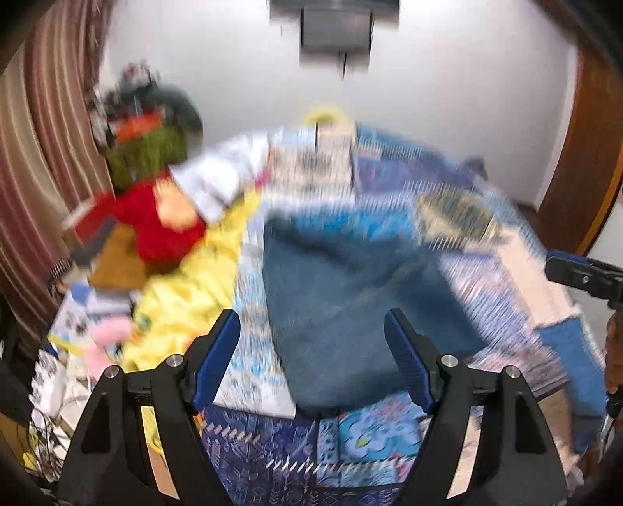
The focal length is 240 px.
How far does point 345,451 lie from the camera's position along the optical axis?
8.08 inches

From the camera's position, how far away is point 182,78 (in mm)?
1117

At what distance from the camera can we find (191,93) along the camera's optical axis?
1.206 metres

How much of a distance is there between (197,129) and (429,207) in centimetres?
159.9

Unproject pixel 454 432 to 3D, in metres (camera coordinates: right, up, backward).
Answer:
(0.038, -0.048, -0.041)

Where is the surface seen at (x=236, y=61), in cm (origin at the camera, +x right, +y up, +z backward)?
(-46.7, 117.8, -108.7)

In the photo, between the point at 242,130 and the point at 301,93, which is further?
the point at 242,130

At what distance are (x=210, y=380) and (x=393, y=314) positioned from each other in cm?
8.1

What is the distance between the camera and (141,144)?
100.9 cm

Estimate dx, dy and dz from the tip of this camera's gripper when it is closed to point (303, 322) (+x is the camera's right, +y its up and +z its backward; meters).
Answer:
(-0.010, -0.048, -0.137)

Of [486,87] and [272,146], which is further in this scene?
[486,87]

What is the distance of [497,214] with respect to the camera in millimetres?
489

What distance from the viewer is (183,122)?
1.261 meters

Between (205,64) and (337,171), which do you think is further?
(205,64)

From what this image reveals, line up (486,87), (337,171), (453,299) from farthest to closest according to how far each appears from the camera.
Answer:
(486,87) → (337,171) → (453,299)

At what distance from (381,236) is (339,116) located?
4.030ft

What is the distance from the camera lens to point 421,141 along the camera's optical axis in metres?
1.398

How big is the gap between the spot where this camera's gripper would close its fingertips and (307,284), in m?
0.172

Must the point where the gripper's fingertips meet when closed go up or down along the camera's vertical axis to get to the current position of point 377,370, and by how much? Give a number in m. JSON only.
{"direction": "down", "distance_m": 0.086}

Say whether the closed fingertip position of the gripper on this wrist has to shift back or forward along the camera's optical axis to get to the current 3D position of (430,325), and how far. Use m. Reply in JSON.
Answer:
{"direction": "forward", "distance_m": 0.106}

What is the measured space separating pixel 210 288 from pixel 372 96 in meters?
1.467

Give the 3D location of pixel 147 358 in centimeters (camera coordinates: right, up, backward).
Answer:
(-21.2, -13.9, -23.1)

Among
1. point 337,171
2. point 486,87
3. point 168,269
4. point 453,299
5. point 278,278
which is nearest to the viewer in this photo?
point 453,299

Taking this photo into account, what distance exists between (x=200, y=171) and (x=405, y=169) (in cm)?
59.1

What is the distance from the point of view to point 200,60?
1.046m

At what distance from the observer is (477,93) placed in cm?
106.5

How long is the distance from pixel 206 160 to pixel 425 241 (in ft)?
2.030
